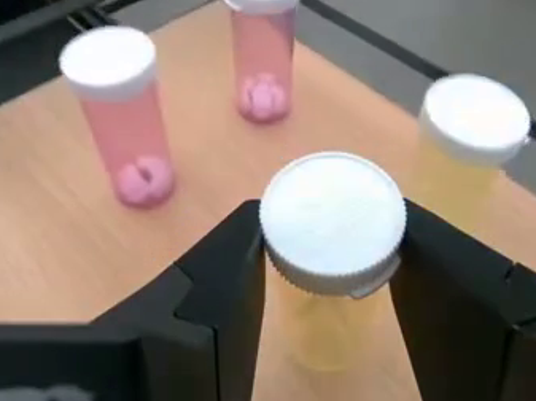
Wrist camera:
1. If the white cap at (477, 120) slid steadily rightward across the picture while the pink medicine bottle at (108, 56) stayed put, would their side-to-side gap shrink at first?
No
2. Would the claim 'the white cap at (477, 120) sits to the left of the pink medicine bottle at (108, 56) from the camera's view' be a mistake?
Yes
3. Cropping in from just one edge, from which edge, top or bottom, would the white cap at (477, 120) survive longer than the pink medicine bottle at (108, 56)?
Top
